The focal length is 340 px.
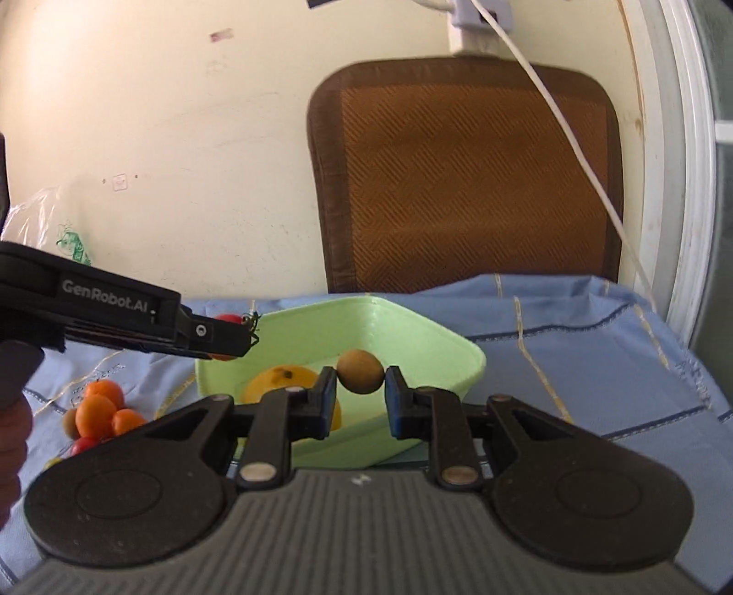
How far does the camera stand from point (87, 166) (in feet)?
1.340

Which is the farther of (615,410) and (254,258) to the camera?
(254,258)

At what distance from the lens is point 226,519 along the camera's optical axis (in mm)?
43

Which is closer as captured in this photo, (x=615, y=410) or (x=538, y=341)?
(x=615, y=410)

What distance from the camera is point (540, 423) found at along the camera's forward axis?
2.89 inches

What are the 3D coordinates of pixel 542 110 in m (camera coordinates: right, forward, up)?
(0.208, 0.305, 0.208)

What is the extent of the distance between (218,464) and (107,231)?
0.553 metres

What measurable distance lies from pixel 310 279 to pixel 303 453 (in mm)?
307

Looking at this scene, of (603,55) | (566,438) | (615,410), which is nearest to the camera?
(566,438)

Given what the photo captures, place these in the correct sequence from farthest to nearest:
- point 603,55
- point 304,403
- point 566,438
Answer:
point 603,55
point 304,403
point 566,438

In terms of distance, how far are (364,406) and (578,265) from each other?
320 mm

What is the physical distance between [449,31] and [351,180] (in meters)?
0.215

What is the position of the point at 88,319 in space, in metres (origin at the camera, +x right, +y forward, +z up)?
(-0.092, 0.090, -0.009)

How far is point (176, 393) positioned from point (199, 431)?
0.239 meters

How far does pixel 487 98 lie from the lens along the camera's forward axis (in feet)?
1.009

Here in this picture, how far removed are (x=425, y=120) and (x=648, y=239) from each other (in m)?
0.343

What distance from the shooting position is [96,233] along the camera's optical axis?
1.472 ft

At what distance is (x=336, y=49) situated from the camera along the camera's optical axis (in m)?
0.328

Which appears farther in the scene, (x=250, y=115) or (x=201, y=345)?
(x=250, y=115)

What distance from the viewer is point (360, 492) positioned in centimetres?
5.2

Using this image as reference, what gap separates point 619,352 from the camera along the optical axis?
26.6 centimetres

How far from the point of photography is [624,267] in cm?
36.7

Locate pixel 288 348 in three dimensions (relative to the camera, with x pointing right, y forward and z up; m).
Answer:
(-0.063, 0.307, -0.050)
